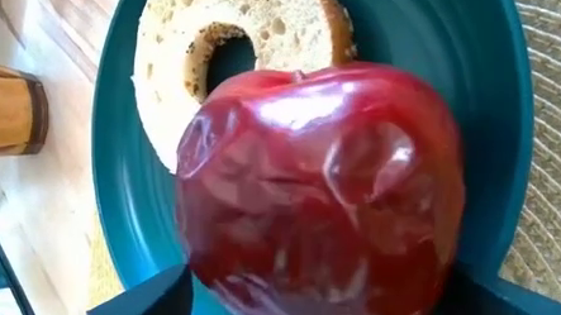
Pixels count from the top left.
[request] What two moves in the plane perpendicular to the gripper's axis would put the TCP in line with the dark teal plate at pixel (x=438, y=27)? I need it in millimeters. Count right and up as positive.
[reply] [37, 64]
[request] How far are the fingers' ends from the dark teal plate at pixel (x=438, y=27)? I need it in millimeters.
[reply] 84
